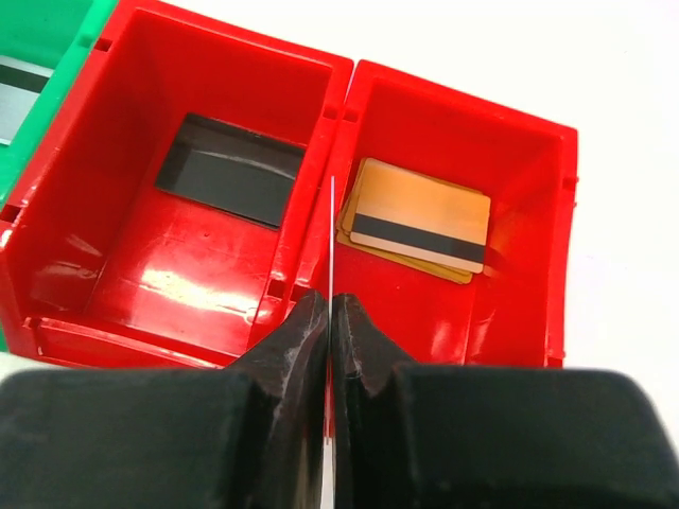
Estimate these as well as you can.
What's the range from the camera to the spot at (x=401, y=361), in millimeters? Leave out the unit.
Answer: 87
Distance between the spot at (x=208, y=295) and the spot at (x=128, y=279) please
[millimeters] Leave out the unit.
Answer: 46
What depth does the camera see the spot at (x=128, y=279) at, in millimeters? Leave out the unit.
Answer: 237
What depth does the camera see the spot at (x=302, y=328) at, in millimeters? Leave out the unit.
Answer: 105
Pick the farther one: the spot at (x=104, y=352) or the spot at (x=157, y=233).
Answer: spot at (x=157, y=233)
